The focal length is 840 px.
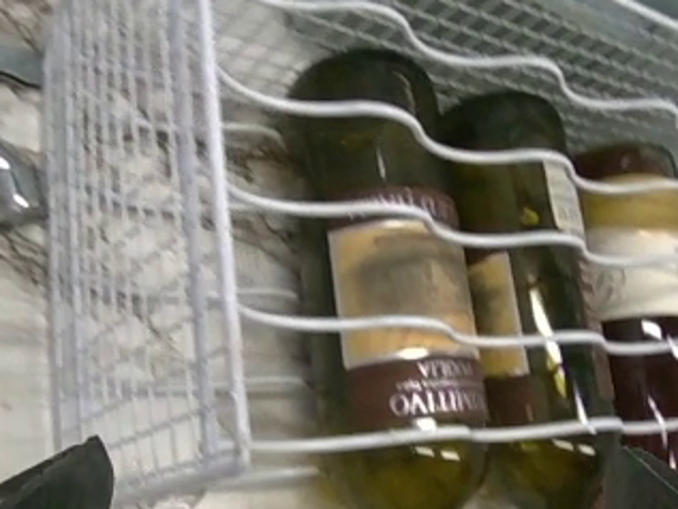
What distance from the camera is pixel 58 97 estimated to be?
0.35 metres

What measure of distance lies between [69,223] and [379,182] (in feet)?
0.42

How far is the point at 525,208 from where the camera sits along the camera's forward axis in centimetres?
40.3

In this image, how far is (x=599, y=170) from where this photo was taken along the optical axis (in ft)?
1.57

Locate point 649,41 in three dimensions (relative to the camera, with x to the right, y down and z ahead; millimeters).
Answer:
(151, -103, 413)

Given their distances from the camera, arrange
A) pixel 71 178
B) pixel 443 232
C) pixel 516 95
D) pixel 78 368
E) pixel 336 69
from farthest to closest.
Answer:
pixel 516 95, pixel 336 69, pixel 443 232, pixel 71 178, pixel 78 368

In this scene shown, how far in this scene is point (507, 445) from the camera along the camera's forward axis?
1.271ft

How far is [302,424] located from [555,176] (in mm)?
176

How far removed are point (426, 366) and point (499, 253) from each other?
80mm

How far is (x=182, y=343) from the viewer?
1.216ft

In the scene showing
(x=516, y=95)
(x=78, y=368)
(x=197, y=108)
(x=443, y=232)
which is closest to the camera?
(x=197, y=108)

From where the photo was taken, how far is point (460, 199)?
40.4cm

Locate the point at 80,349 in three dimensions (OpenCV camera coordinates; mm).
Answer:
(-93, 35, 305)

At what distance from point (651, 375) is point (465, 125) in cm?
16.8

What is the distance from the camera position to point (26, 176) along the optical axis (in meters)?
0.34

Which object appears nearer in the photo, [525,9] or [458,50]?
[525,9]

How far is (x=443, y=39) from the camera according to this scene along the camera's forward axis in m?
0.41

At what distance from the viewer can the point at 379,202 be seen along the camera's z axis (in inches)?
14.36

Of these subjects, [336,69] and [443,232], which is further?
[336,69]

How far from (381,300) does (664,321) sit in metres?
0.19

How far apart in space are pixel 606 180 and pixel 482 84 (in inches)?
3.86

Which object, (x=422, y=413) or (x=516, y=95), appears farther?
(x=516, y=95)

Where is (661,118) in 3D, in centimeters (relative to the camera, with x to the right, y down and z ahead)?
(17.8, -7.4, 46.2)
